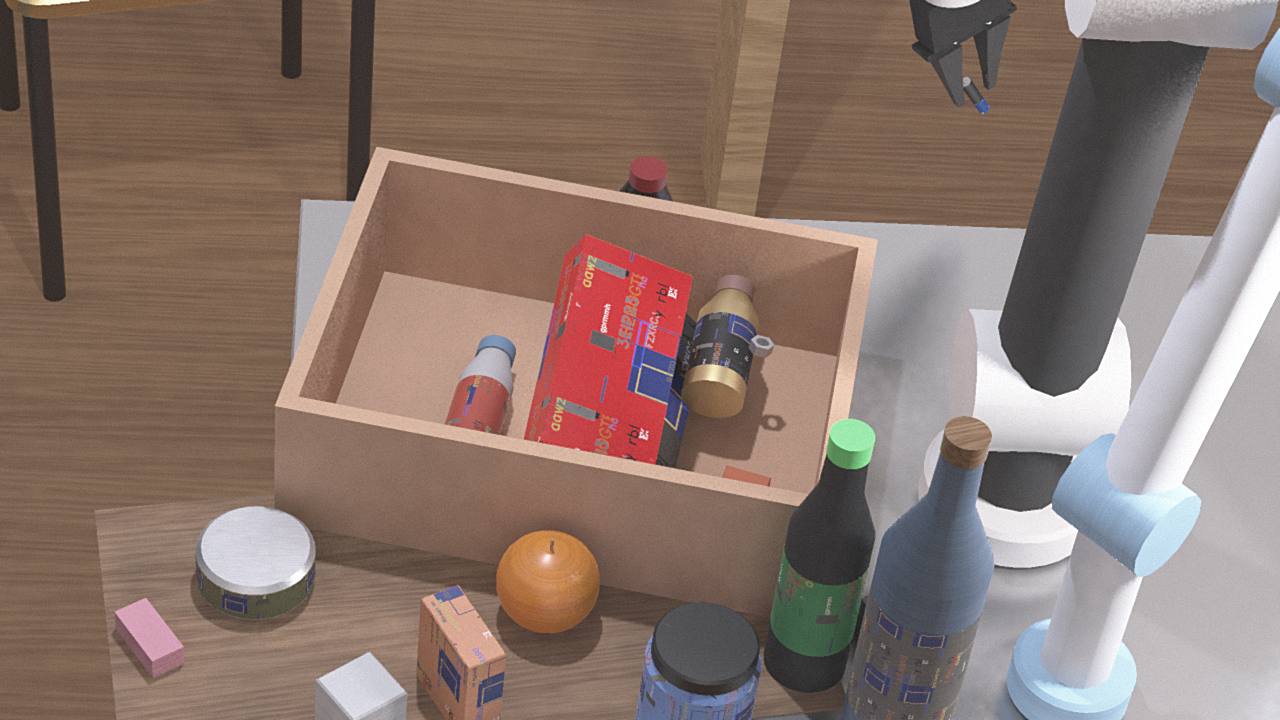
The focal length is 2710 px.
Give me the depth of pixel (x=660, y=669). Measure in meters. A rough figure will do.
around 1.8 meters
Give me the depth of the battery at (x=975, y=96). Measure in meters. A rough figure will do.
around 2.3 meters
Give me the depth of the block at (x=149, y=637). Measure in meters. A rough figure will do.
around 1.9 meters
Give me the depth of pixel (x=514, y=580). Measure in meters. A rough figure will do.
around 1.9 meters
Give me the depth of pixel (x=610, y=318). Measure in meters. A rough figure will do.
around 2.0 meters
Give me the depth of the bottle at (x=722, y=350). Measure in meters. A rough figure will do.
around 2.1 meters
Looking at this photo, what's the depth of the box at (x=459, y=658), in meters? A rough figure will do.
around 1.8 meters
So how far away from us is pixel (x=127, y=67) in this picture, in meters? A rough figure will do.
around 3.7 meters
